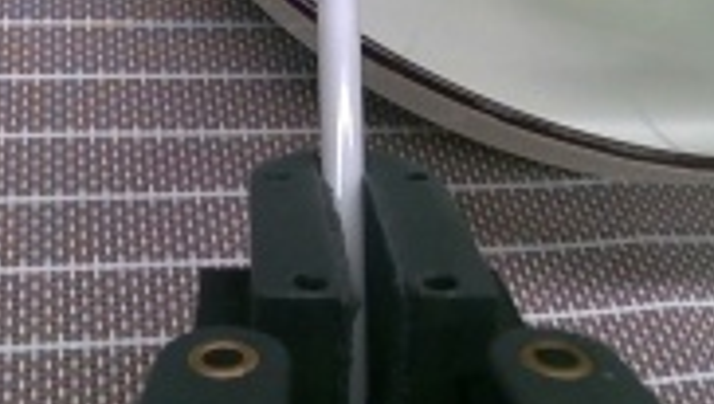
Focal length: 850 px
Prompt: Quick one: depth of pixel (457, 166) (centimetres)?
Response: About 15.9 cm.

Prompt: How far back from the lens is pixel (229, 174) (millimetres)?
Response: About 146 mm.

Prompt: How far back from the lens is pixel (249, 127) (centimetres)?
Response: About 15.2 cm.

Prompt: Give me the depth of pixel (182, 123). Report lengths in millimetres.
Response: About 149 mm.

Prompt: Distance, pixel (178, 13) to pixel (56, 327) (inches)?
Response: About 2.7 in.

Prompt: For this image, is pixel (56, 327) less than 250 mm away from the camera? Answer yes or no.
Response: Yes.

